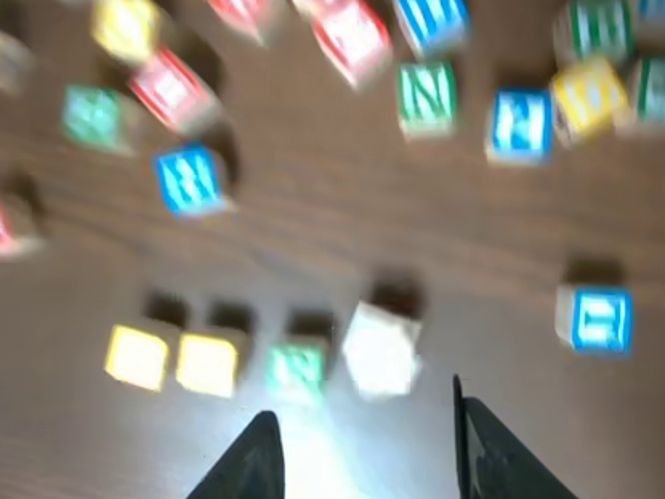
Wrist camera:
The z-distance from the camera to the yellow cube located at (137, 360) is 11.9 in.
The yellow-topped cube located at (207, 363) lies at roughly 11.7 in from the camera.
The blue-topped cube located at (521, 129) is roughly 1.3 in across.
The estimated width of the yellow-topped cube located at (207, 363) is 1.3 in.
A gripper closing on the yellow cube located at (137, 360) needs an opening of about 1.4 in.
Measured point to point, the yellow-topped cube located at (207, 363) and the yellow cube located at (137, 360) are 1.7 in apart.
